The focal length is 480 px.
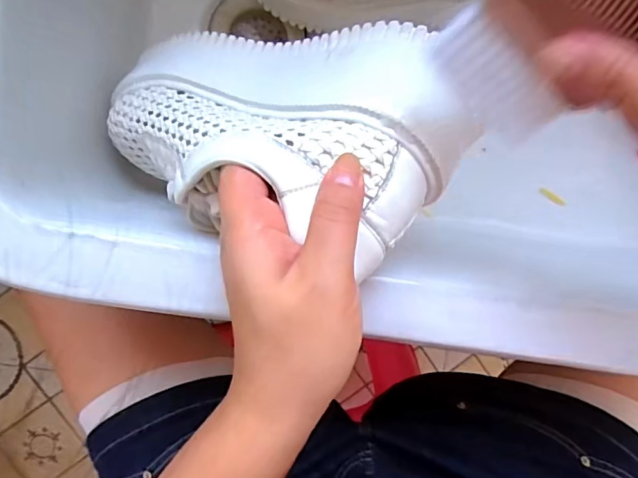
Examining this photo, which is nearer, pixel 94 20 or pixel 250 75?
pixel 250 75

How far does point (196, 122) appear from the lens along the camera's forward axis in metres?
0.253

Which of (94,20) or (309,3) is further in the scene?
(309,3)

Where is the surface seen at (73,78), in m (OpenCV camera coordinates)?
(-0.159, -0.104, 0.307)

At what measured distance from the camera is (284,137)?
0.219 meters

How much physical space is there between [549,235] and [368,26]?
0.280 metres

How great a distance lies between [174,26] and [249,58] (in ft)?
0.580

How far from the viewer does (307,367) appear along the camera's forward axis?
0.618 feet

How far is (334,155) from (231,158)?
1.85 inches

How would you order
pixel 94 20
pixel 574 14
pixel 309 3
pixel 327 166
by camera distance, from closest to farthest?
pixel 574 14
pixel 327 166
pixel 94 20
pixel 309 3

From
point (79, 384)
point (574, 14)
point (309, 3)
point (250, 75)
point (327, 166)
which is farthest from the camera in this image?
point (79, 384)

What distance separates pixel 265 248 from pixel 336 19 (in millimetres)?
250

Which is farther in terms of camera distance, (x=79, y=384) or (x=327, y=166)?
(x=79, y=384)

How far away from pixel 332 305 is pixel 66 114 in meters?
0.229

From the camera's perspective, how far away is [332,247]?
0.190m

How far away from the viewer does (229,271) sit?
0.677 feet

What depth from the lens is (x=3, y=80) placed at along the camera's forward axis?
0.819ft

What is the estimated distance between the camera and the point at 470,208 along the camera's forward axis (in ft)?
1.471

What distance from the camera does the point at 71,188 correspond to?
305 mm

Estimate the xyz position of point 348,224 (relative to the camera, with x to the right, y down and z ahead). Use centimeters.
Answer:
(1.2, -0.6, 19.6)

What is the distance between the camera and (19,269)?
25.5cm

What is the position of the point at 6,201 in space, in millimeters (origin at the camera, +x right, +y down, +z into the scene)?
(-166, -20, 255)

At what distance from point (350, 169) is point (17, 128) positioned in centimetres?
18.9
